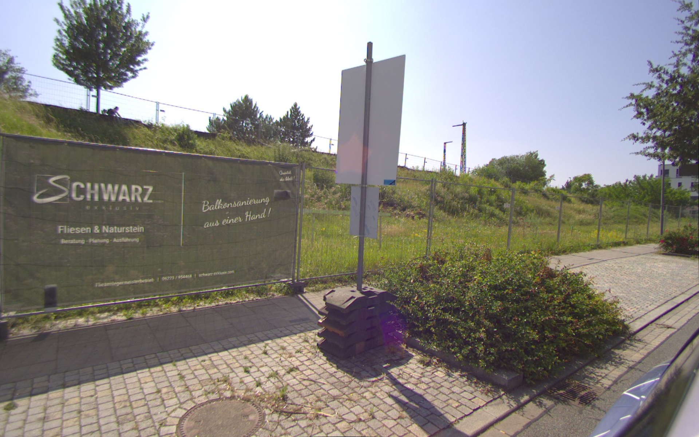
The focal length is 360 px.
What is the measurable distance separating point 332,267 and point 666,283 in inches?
273

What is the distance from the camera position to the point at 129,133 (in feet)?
64.1

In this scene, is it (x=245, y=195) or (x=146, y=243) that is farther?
(x=245, y=195)

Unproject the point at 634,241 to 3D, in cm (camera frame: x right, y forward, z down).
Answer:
(1310, 1635, 118)

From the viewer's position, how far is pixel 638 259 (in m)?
11.2

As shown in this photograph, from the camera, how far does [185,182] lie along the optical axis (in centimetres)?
460

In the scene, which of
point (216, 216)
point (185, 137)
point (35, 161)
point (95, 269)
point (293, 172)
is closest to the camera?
point (35, 161)

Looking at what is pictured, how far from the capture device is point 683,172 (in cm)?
1487

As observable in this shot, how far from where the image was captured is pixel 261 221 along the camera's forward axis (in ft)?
17.4

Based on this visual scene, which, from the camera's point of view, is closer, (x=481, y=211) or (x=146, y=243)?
(x=146, y=243)

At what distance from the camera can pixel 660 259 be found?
11268mm

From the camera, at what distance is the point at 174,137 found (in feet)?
70.6

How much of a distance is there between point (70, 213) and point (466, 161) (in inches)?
2723

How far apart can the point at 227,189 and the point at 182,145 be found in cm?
1860

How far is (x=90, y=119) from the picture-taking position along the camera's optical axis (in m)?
19.5

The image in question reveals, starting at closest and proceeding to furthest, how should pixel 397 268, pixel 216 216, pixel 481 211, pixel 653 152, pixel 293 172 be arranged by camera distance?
pixel 216 216 < pixel 293 172 < pixel 397 268 < pixel 653 152 < pixel 481 211

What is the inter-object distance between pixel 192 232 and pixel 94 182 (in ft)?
3.86

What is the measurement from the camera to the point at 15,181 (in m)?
3.56

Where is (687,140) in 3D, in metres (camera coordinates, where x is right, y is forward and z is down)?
(12.18, 12.85, -2.52)

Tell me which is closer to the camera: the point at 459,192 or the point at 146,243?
the point at 146,243

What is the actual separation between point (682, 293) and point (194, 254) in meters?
8.50

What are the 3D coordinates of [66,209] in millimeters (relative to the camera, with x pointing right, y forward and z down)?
(-2966, 3852, -48)

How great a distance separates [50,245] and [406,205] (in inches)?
777
